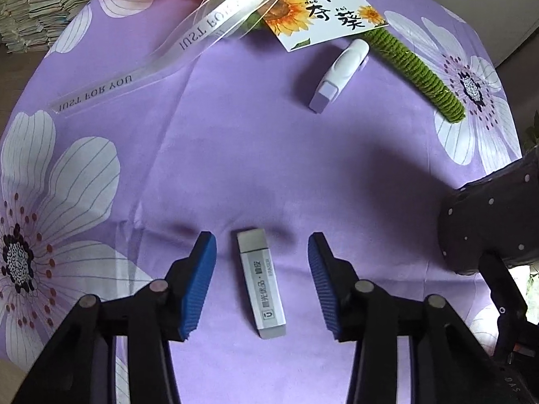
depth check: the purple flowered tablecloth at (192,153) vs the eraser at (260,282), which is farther The purple flowered tablecloth
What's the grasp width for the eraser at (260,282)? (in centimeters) 1.6 cm
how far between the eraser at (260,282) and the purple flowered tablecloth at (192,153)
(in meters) 0.086 m
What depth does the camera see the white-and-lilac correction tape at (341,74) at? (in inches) 6.1 in
